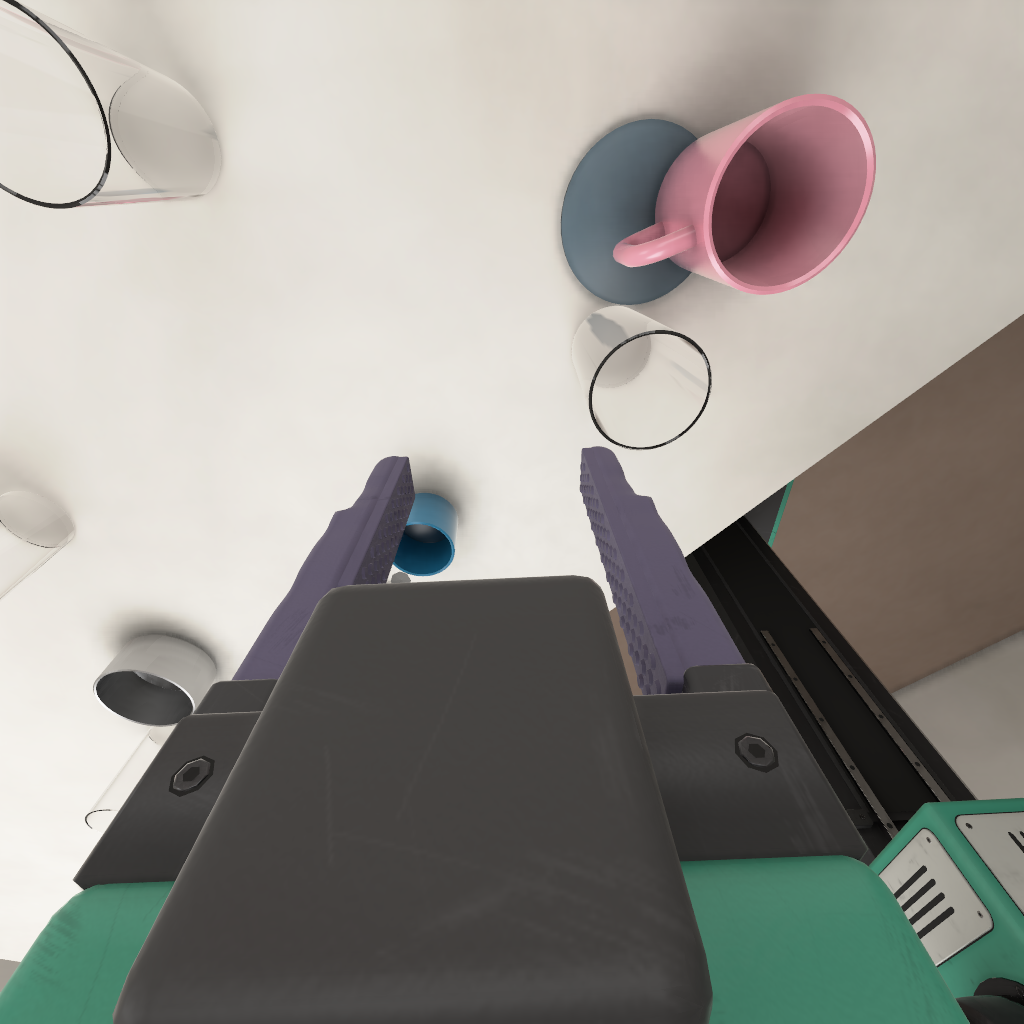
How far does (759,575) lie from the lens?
81.7cm

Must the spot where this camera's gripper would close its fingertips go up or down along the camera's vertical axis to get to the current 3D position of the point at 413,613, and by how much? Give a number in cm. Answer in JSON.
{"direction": "down", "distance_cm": 2.4}

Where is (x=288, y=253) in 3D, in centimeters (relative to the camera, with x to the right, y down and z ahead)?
(-15.6, -18.0, 32.3)

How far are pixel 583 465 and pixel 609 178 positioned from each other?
0.248 m

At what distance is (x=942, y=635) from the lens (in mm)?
1645

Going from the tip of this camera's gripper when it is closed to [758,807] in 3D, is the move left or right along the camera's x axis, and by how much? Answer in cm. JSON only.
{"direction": "right", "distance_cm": 3.2}

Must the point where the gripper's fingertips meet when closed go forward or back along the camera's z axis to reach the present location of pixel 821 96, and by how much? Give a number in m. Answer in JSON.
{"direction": "forward", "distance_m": 0.039}

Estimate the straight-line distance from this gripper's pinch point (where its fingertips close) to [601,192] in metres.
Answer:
0.245

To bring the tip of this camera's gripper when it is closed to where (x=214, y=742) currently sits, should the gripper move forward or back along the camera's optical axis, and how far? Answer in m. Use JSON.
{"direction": "back", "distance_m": 0.109}

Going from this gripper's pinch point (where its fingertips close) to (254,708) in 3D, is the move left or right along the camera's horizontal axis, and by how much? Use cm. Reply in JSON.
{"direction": "left", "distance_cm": 3.4}

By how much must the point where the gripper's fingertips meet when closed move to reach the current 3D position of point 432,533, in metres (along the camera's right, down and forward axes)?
(-0.072, 0.035, 0.286)

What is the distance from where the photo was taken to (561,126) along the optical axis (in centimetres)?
29.0

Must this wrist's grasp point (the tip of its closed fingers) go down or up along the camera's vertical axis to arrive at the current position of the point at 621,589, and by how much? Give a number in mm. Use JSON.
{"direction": "down", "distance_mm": 32}

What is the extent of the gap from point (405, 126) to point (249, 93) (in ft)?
0.302

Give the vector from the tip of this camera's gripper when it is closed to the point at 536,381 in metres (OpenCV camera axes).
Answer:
(0.026, -0.092, 0.210)

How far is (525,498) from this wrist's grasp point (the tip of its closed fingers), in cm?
27.1

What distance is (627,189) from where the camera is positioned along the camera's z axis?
0.993ft

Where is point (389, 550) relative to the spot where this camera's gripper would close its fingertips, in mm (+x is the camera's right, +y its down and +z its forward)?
(-30, 25, -34)

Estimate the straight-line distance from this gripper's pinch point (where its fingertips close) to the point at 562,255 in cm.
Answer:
23.6

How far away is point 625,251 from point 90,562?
1.839 feet
